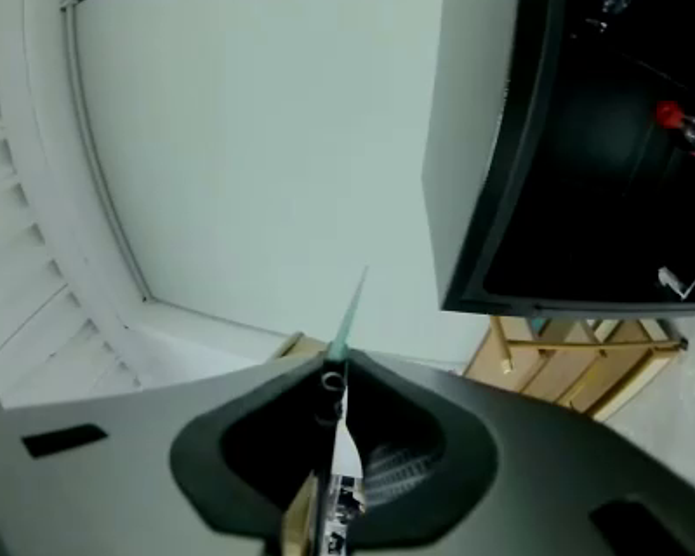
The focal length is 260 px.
Query: What's the depth of the spot at [158, 270] in this frame in m?
Result: 1.39
Query: If I'm looking through this camera, how far away is the spot at [181, 329] in m?
Result: 1.48
Query: What is the depth value of the spot at [390, 226] in m?
Result: 0.96
Query: Hey, which is nearer the camera, the spot at [294, 329] or the spot at [317, 211]?
Result: spot at [317, 211]
Query: The spot at [225, 35] vs the spot at [254, 313]: is the first one nearer the camera?
Result: Yes.
Query: Please determine how far apart the spot at [181, 329] and the spot at [158, 270] are. In m, please.
Result: 0.39
